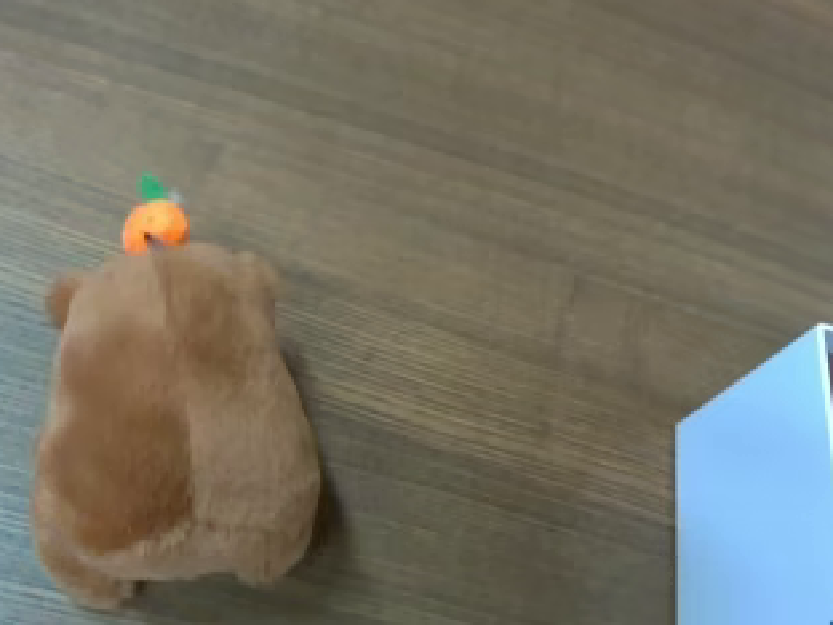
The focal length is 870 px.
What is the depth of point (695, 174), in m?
0.437
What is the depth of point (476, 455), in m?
0.332
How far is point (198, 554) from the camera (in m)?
0.233
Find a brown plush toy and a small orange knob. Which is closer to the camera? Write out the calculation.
Brown plush toy: at (174, 450), depth ≈ 21.7 cm
Small orange knob: at (156, 220), depth ≈ 28.5 cm
Comparison: 21.7 < 28.5
Closer to the camera: brown plush toy
